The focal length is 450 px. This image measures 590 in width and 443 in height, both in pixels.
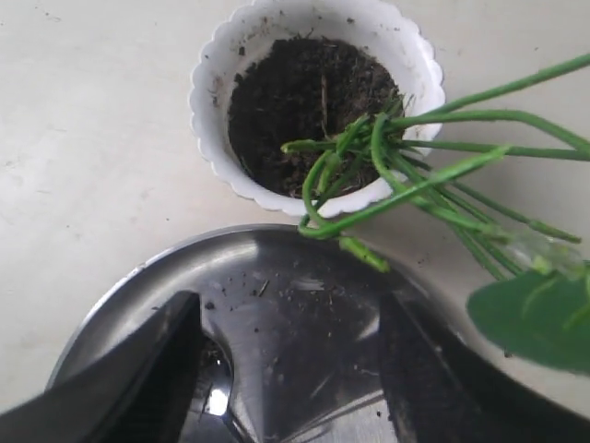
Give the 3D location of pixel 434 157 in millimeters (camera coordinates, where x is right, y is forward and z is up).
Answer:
(88, 283, 28)

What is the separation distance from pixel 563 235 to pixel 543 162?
0.162ft

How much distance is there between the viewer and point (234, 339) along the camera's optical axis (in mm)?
262

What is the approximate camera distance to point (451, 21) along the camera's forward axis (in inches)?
11.85

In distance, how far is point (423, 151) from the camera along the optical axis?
0.674ft

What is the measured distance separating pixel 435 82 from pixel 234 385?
193 mm

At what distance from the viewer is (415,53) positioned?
213mm

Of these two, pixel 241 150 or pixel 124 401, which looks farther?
pixel 241 150

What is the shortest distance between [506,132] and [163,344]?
0.858ft

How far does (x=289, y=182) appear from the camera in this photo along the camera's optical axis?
0.227 metres

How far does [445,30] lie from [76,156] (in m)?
0.252

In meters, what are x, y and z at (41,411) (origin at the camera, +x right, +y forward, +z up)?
(-0.036, 0.065, -0.030)

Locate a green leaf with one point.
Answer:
[535,315]

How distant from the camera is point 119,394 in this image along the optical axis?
70 mm

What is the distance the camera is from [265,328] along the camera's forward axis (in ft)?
0.861

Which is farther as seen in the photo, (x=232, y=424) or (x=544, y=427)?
(x=232, y=424)

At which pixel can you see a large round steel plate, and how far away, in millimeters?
(304, 268), 266 millimeters

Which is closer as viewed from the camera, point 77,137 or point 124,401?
point 124,401

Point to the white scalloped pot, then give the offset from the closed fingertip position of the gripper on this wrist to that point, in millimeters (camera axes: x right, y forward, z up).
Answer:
[210,102], offset (-39, 98, 80)

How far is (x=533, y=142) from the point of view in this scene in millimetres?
283
